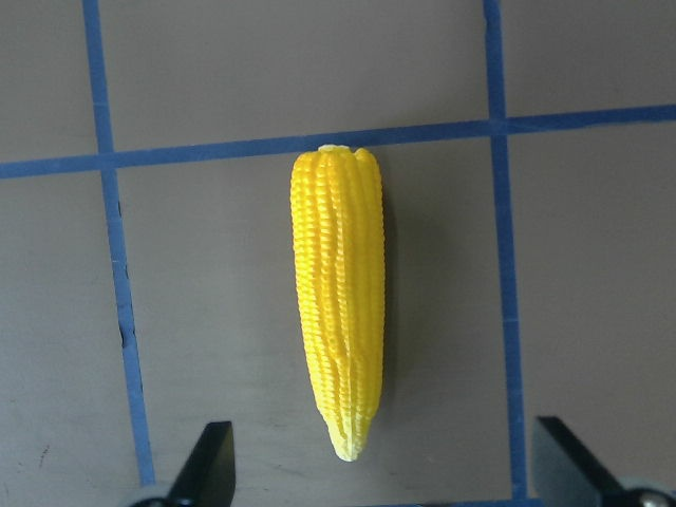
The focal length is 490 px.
Work out how far the point at (518, 38) is from the point at (473, 278). (in m) -> 0.143
Could you estimate how far the point at (323, 412) is from the camera, in m? -> 0.280
What depth would a depth sensor at the camera report for the point at (584, 213), in m? -> 0.292
Does the point at (539, 378) sit beyond the 0.2 m mark from the camera? -> yes
Estimate the distance from the camera to the point at (218, 196). (in m) -> 0.302
Based on this photo, what's the distance between the point at (456, 260) and the point at (323, 412), in m? -> 0.120
